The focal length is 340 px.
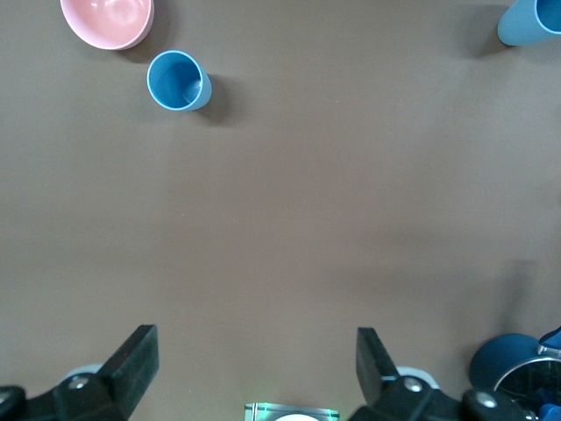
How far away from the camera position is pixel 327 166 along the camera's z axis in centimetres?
59.1

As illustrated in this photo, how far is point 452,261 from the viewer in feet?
2.041

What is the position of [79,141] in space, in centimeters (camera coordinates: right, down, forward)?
(-36.1, -12.5, 59.7)

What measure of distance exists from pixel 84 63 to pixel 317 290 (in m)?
0.571

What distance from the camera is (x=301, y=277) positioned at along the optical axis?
0.639 m

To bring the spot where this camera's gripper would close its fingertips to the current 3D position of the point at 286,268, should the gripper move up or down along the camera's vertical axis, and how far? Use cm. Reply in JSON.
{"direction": "down", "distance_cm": 4.7}

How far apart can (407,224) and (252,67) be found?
1.252 feet

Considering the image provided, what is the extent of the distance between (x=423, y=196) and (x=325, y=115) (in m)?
0.224

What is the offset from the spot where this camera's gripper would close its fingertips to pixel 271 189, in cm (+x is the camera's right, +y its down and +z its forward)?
(-1.0, -9.9, 44.0)

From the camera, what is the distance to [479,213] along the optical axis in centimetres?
60.0

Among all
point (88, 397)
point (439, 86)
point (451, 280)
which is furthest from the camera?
point (451, 280)

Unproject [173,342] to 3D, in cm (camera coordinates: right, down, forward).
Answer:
(-22.1, 26.3, 68.0)

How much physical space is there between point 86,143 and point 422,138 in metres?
0.586

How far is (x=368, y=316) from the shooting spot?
65.2cm

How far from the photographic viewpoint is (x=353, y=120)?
57.3 centimetres

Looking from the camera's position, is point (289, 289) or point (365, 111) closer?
point (365, 111)

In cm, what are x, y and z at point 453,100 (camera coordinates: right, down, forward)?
(28.4, -18.6, 56.0)

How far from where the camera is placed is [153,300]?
26.01 inches

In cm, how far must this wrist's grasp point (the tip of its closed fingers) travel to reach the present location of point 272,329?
53.0

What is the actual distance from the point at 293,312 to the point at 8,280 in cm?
56.4

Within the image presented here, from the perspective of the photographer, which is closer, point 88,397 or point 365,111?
point 88,397

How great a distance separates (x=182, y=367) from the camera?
693 millimetres

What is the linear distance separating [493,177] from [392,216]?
184 millimetres

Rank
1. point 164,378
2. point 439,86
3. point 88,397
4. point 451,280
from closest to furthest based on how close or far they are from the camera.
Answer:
point 88,397 → point 439,86 → point 451,280 → point 164,378

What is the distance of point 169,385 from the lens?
0.703m

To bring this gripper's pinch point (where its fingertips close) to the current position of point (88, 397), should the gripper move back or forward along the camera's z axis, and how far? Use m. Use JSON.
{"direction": "back", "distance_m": 0.065}

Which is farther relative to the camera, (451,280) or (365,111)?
(451,280)
